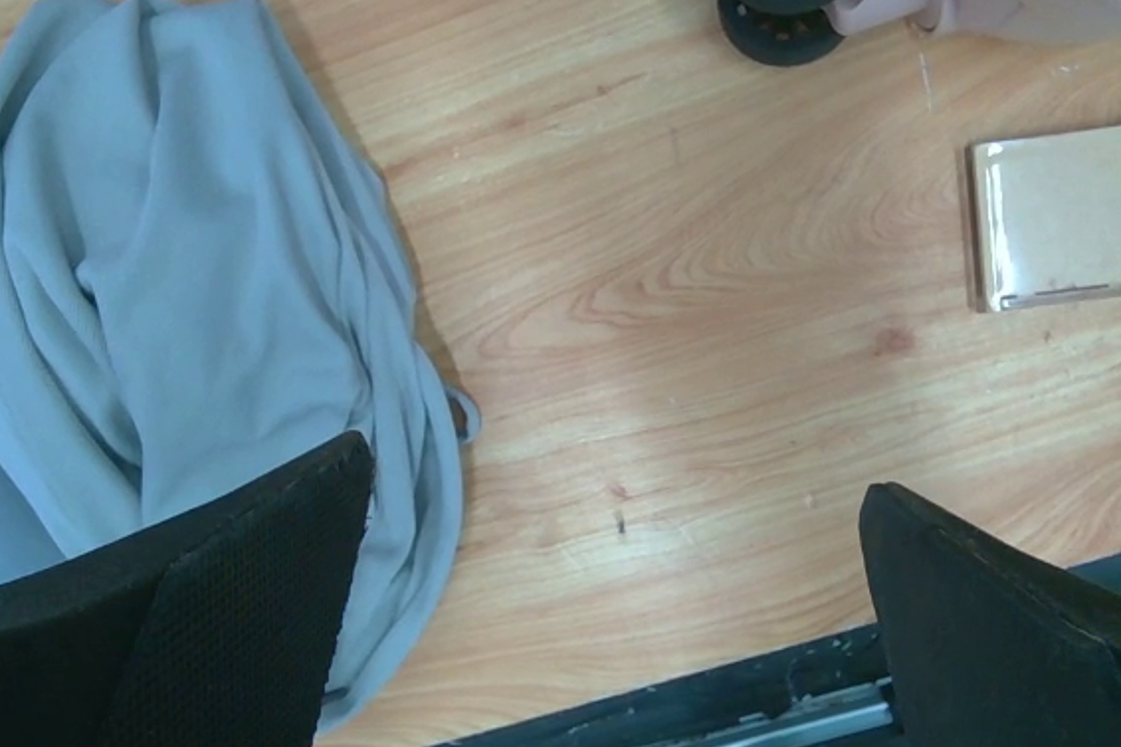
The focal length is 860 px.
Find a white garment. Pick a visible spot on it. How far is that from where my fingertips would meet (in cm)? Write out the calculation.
Where the fingertips would meet: at (611, 482), depth ≈ 14.9 cm
White garment: at (153, 278), depth ≈ 29.4 cm
Forward = object depth − fingertip depth = 29.4 − 14.9 = 14.5 cm
Right of the fingertips ≈ -15.9 cm
Down from the fingertips ≈ -5.2 cm
Straight-line distance = √(forward² + right² + down²) = √(14.5² + (-15.9)² + (-5.2)²) = 22.1 cm
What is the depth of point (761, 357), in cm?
36.0
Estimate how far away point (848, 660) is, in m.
0.392
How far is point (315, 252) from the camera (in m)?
0.315
